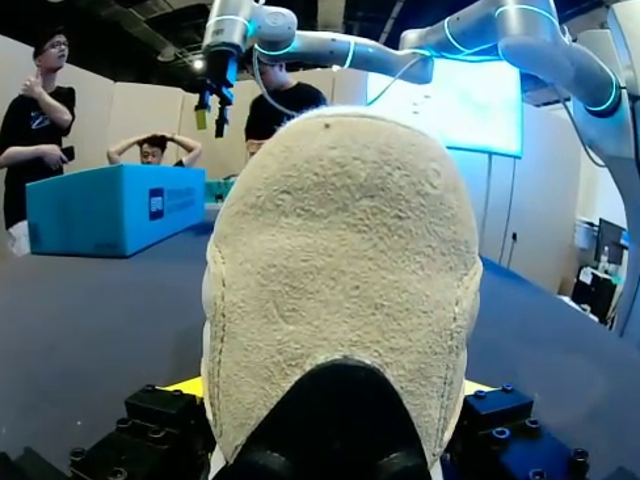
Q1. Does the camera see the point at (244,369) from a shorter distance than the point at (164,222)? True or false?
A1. True

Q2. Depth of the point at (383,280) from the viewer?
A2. About 62 mm

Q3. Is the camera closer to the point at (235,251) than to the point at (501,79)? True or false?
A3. True

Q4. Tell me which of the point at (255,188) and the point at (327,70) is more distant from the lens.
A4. The point at (327,70)

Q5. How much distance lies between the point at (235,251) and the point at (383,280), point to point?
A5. About 36 mm

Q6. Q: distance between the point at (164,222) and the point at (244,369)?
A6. About 500 mm

